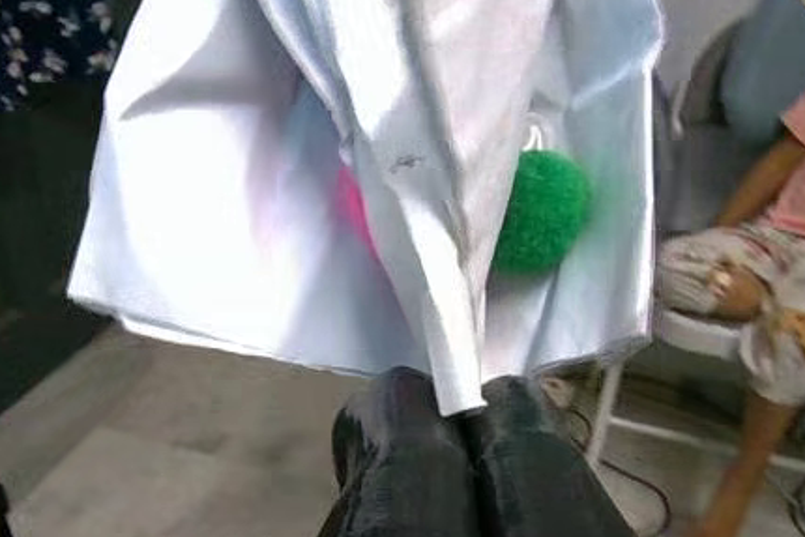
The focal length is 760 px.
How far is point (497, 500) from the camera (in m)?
0.070
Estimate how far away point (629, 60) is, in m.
0.124
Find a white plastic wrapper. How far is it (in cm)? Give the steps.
Location: (231, 141)
Opposite edges: (97, 154), (649, 176)
Size in the image = sqrt((649 - 97)^2 + (176 - 154)^2) = 552 px
Physical size ≈ 8.6 cm
Depth = focal length * physical size / size in the image = 760 * 8.6 / 552 = 11.8 cm
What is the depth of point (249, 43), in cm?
11.3
